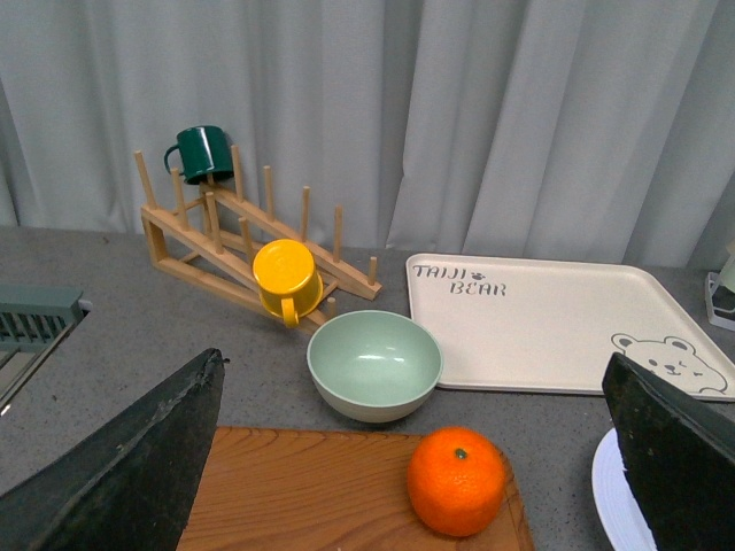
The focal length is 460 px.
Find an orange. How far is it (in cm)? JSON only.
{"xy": [455, 465], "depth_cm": 33.3}
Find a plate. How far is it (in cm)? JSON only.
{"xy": [626, 528], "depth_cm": 35.0}
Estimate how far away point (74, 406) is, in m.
0.449
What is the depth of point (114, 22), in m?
0.587
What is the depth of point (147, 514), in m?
0.072
